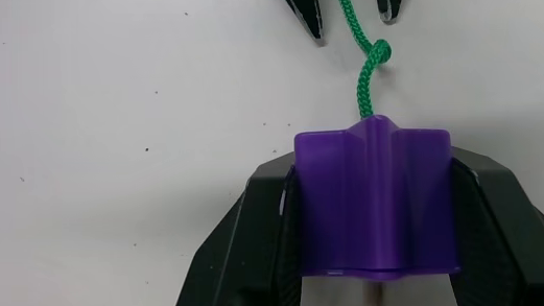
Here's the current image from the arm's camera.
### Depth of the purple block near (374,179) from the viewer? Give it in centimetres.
7.5

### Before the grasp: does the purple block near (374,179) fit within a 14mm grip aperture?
Nope.

